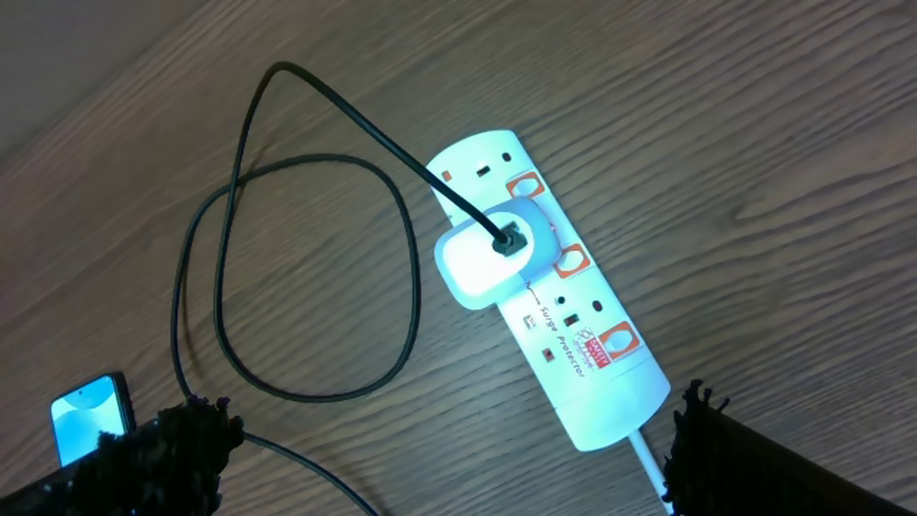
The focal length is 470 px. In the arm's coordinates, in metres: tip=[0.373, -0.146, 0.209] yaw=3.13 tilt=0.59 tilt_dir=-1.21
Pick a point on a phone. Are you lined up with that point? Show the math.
Phone: pixel (90, 410)
Where the gripper would land: (532, 349)
Gap right in the picture ≈ -0.366 m
Gap up in the picture ≈ -0.062 m
Picture right, in the arm's axes = (cos(yaw), sin(yaw)) = (cos(3.13), sin(3.13)) = (-1.000, 0.012)
Picture up, in the arm's axes = (-sin(yaw), cos(yaw)) = (-0.012, -1.000)
Move = gap right × picture right + gap up × picture up = -0.366 × (-1.000, 0.012) + (-0.062) × (-0.012, -1.000) = (0.367, 0.058) m
Target = tip + move = (0.373, -0.146) + (0.367, 0.058) = (0.740, -0.088) m
Length of the move = √(0.367² + 0.058²) = 0.372 m
Lined up (within 0.02 m)? 0.372 ≥ 0.02, so no
